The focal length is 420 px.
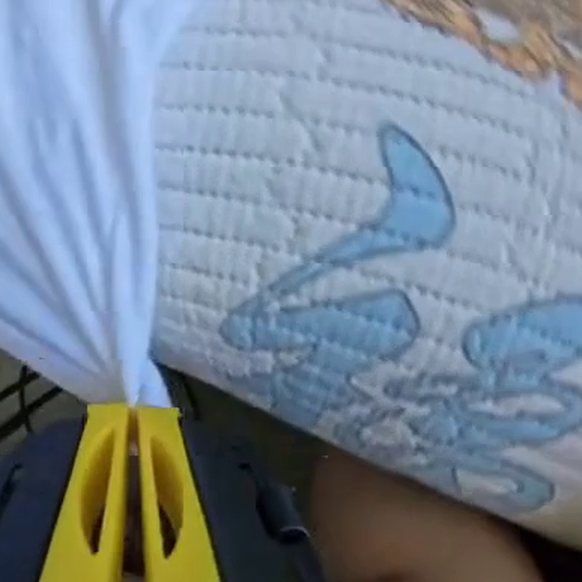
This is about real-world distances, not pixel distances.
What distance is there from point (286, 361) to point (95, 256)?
75 millimetres

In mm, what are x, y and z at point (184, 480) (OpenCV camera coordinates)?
(-21, 40, 82)

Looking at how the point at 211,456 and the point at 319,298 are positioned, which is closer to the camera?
the point at 211,456

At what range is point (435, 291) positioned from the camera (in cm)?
12.4

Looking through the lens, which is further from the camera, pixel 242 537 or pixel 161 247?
pixel 161 247

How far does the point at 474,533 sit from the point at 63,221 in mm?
203

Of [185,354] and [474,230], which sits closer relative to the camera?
[474,230]

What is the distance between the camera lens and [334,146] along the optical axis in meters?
0.121

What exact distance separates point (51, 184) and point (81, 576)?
12.7 centimetres

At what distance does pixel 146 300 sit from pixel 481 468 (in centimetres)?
13.3

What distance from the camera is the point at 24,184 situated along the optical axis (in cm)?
13.3

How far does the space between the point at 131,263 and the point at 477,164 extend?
4.33 inches

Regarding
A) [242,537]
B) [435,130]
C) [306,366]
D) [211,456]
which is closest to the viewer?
[242,537]

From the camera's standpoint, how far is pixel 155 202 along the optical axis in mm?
134

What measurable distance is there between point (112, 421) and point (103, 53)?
0.380 ft

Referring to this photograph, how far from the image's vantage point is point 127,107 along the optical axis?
0.126m

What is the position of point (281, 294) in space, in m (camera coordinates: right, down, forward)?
(-0.003, 0.001, 0.134)

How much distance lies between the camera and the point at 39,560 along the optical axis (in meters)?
0.053

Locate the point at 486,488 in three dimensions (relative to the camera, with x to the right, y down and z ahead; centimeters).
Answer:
(7.8, 6.5, 14.5)

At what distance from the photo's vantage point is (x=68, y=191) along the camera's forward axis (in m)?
0.133

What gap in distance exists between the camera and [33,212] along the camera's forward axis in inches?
5.30

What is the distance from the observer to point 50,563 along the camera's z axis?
53mm

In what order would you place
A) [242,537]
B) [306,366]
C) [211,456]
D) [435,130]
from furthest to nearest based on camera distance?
[306,366] → [435,130] → [211,456] → [242,537]
